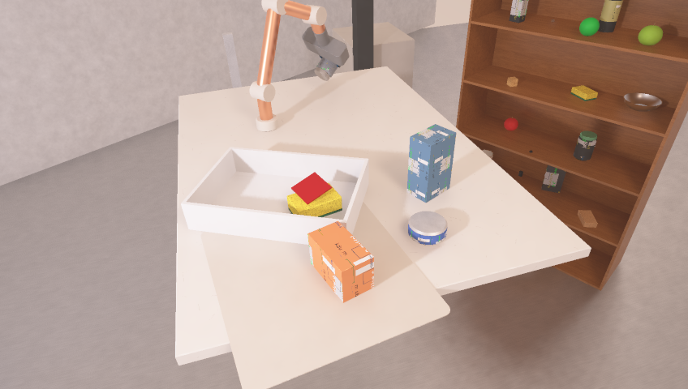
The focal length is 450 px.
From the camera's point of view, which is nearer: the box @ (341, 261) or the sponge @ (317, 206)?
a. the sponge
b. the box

b.

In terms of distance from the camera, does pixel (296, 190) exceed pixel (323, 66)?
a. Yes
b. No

b.

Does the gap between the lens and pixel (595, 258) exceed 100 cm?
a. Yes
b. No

a.

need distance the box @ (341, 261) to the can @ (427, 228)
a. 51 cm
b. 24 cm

b.

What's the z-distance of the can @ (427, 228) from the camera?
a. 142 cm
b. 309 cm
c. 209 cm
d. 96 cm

d.

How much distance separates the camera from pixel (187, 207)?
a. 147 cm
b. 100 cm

b.

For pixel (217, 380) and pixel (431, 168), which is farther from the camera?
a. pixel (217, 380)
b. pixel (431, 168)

a.

